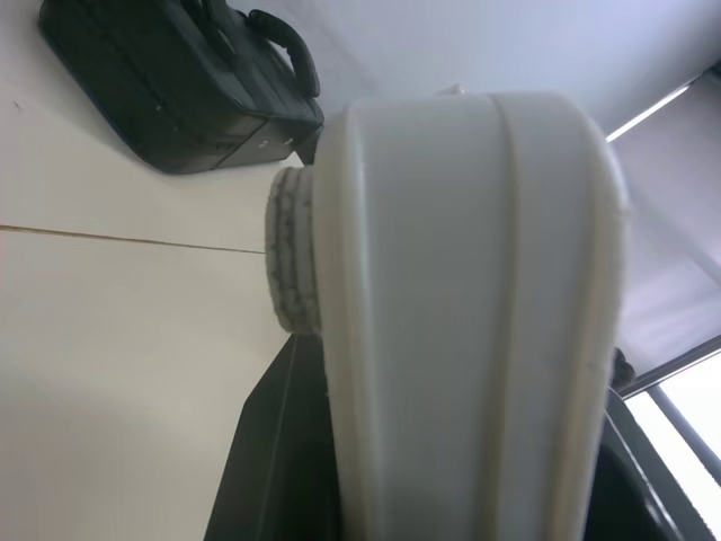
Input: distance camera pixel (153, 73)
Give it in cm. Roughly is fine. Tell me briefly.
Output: Estimated at 33 centimetres.
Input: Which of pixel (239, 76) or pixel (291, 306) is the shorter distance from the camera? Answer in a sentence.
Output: Pixel (291, 306) is the nearer one.
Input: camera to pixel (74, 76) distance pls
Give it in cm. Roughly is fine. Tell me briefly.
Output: Maybe 34 centimetres.
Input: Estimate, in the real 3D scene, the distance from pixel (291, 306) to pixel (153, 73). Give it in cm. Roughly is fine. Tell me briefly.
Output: Straight line: 35 centimetres.
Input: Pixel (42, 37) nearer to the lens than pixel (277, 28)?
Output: Yes
